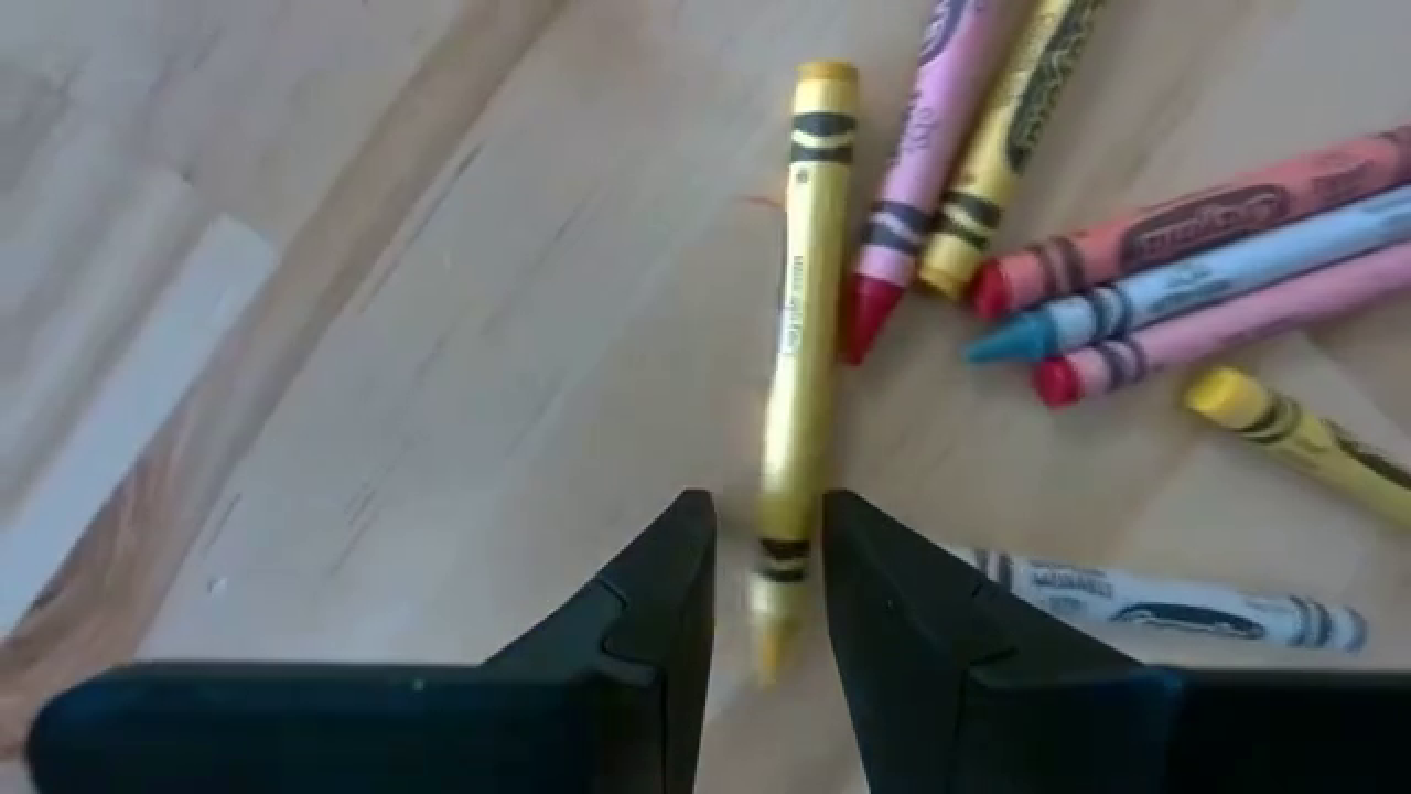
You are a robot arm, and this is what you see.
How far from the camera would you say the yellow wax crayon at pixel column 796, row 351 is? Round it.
10 cm
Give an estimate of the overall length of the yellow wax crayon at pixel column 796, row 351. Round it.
9 cm
